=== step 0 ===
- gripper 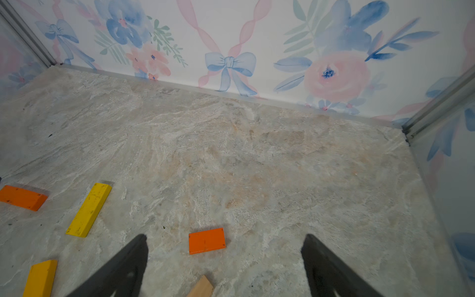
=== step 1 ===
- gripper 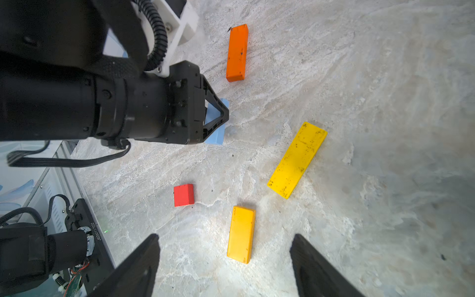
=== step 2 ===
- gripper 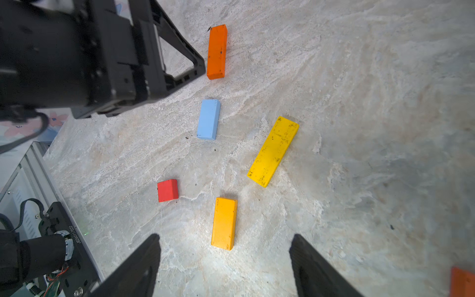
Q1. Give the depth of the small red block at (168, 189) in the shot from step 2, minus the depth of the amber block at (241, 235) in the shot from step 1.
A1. 5.4 cm

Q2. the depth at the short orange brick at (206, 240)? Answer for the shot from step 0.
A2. 28.1 cm

